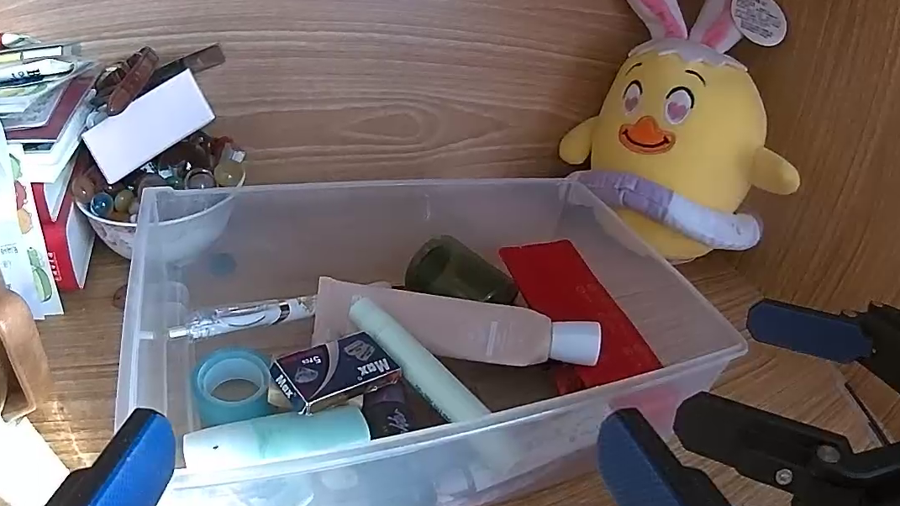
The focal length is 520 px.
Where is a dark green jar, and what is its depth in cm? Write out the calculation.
Location: (460, 271)
Edges: (410, 260), (508, 276)
Size in pixels = sqrt((508 - 410)**2 + (276 - 260)**2) = 99 px
Physical size ~ 5.4 cm
Depth = focal length * physical size / size in pixels = 520 * 5.4 / 99 = 28.4 cm
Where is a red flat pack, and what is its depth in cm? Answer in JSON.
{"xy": [581, 303], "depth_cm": 27.8}
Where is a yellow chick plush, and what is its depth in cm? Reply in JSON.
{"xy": [681, 162], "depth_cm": 32.1}
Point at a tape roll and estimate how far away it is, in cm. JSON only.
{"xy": [230, 387], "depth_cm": 22.4}
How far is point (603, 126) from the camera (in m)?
0.389
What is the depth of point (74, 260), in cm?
25.5
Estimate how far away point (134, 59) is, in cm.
26.0
